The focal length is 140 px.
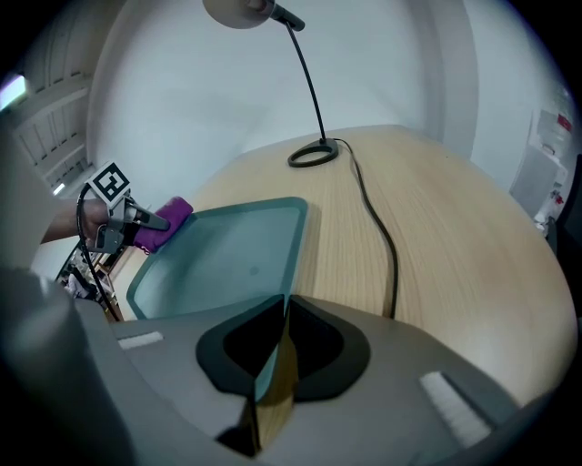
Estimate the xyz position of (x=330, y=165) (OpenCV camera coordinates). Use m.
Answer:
(0.089, -0.152, 0.293)

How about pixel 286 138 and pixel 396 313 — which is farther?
pixel 286 138

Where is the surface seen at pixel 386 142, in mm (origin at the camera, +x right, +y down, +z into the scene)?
(285, -268, 324)

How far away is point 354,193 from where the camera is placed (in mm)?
196

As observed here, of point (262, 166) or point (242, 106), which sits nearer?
point (262, 166)

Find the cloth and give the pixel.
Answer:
(175,213)

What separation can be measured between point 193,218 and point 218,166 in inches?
31.33

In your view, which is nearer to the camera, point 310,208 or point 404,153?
point 310,208

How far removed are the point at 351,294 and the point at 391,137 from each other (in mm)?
523

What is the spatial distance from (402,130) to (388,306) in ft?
2.279

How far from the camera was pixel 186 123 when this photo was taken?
0.673 m

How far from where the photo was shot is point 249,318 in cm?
6.7

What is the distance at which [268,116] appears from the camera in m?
0.623

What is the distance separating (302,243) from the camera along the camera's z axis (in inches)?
6.17

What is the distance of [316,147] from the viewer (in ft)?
1.253

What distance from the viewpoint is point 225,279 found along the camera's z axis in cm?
15.0

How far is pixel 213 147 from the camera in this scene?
0.794m
